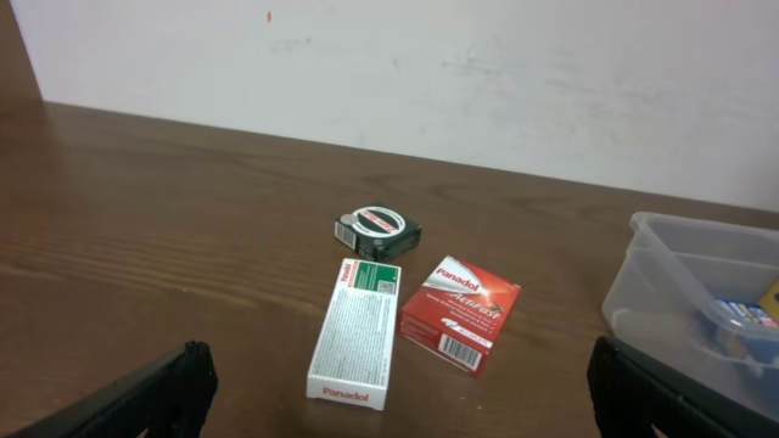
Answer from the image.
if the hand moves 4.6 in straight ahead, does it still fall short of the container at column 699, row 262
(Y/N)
Y.
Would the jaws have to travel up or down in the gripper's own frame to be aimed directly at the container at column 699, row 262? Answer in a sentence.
It's down.
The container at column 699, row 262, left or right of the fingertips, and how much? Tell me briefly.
About 10.4 in right, I think.
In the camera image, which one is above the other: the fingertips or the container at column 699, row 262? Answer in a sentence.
The container at column 699, row 262 appears above the fingertips in the camera image.
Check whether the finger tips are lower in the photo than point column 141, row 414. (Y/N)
N.
